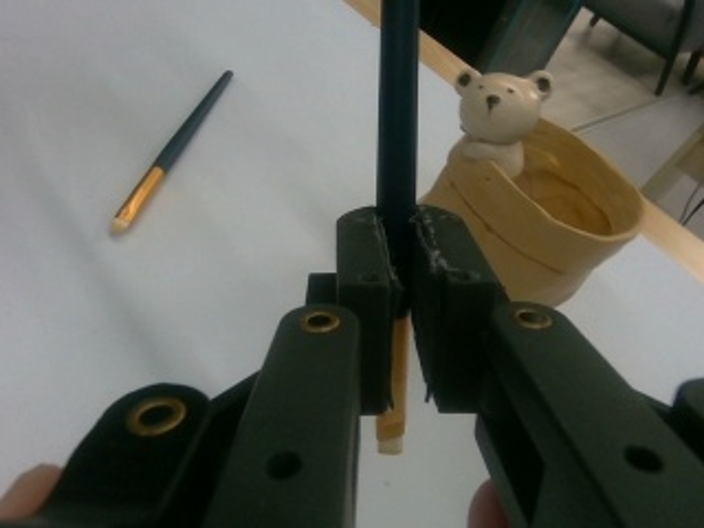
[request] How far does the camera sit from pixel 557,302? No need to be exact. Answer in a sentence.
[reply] Looking through the camera, pixel 557,302 is about 198mm away.
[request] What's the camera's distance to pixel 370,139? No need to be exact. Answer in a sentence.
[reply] The image puts pixel 370,139 at a depth of 303mm.
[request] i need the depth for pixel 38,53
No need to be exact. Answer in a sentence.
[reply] The scene depth at pixel 38,53 is 262mm.
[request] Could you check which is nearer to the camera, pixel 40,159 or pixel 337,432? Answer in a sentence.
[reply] Between pixel 40,159 and pixel 337,432, the one more in the foreground is pixel 337,432.
